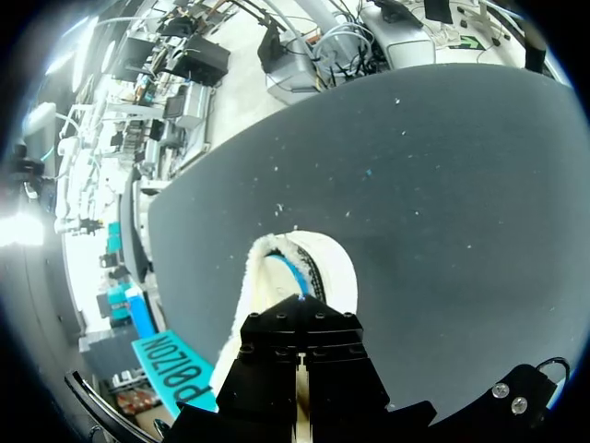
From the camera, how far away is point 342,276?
5.03 inches

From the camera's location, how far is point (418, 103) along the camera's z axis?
0.11 m

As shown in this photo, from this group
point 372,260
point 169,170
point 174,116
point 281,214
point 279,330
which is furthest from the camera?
point 169,170

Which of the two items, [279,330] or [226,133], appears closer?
[279,330]

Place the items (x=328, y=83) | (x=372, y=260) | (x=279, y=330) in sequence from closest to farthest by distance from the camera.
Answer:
(x=279, y=330), (x=372, y=260), (x=328, y=83)

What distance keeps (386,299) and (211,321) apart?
0.931ft

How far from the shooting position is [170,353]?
339mm

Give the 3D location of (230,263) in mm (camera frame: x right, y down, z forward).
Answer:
(-85, 46, 228)

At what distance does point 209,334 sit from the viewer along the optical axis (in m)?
0.29

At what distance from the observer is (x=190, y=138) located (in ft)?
5.23

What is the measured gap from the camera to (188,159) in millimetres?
1611

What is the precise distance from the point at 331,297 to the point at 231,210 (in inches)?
6.29

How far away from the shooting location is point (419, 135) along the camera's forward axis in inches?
4.32

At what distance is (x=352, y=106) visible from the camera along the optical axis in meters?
0.14

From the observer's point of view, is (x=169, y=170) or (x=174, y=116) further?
(x=169, y=170)

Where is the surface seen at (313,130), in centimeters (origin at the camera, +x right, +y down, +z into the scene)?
(1.2, -8.4, 15.7)

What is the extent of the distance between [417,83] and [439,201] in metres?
0.10

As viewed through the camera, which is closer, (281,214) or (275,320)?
(275,320)

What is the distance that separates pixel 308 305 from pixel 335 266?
0.125 ft

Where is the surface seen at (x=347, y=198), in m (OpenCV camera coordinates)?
(0.036, -0.021, 0.145)

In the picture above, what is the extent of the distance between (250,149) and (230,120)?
1495 millimetres

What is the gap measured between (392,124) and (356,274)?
11.9 cm

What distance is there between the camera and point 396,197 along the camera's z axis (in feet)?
0.41
